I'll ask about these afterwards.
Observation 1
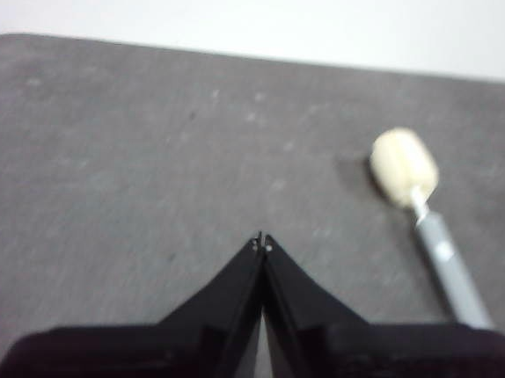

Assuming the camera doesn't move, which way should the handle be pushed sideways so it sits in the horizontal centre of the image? left
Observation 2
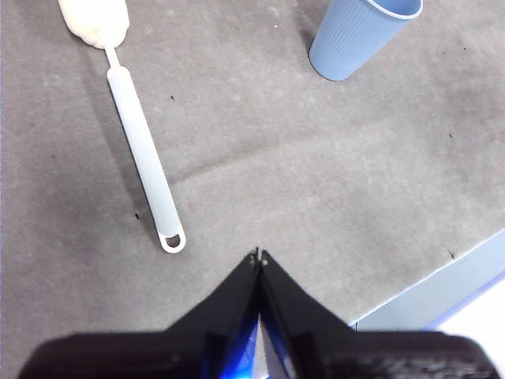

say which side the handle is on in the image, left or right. left
